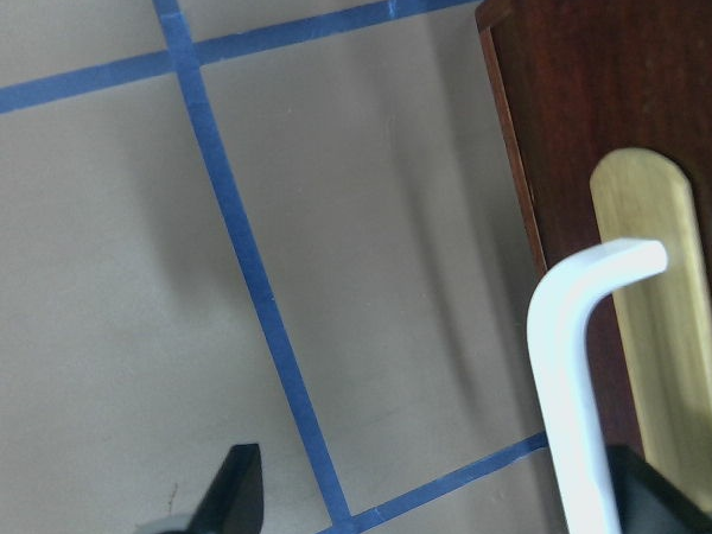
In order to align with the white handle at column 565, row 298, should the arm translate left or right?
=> right
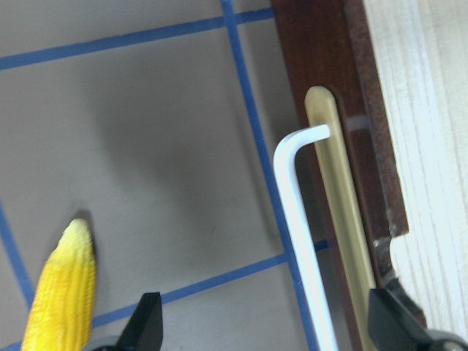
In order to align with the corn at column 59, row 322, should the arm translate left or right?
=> left
